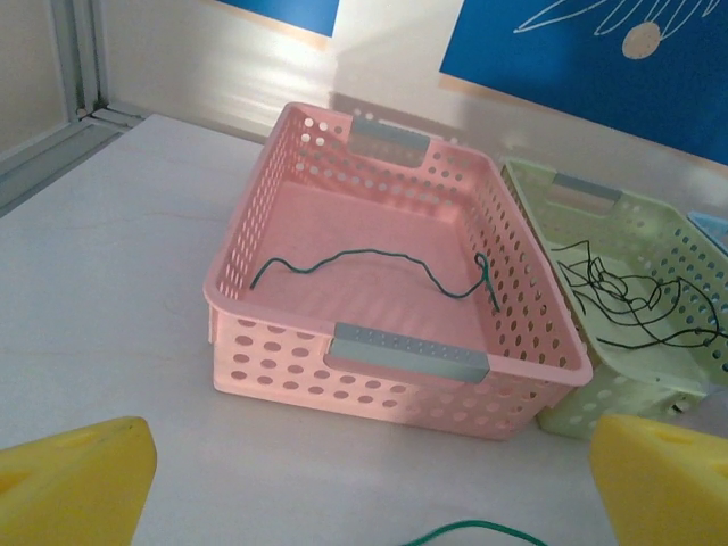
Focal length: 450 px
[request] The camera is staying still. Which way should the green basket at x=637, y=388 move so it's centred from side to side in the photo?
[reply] left
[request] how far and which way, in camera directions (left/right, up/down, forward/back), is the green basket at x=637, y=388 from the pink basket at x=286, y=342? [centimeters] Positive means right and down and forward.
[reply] 19.6, 3.1, 2.8
